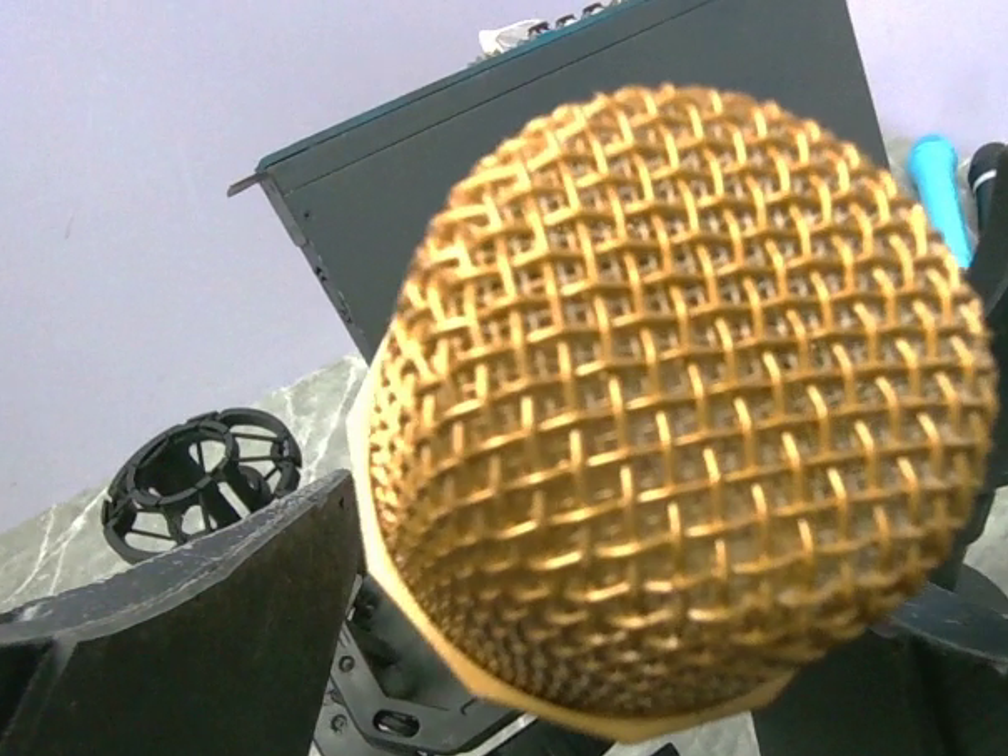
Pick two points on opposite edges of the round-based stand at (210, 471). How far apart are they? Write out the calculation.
Physical size ≈ 9.6 cm
Edges: (102, 521), (291, 435)
Apparent size = √((291 - 102)² + (521 - 435)²) = 208 px
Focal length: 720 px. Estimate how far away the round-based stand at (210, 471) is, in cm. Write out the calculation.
Depth = focal length × physical size / apparent size = 720 × 9.6 / 208 = 33.2 cm
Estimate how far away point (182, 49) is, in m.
0.548
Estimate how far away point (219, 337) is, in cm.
67.0
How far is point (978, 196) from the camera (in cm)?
71.0
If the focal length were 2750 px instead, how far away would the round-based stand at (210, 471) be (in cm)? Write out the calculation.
Depth = focal length × physical size / apparent size = 2750 × 9.6 / 208 = 126.9 cm
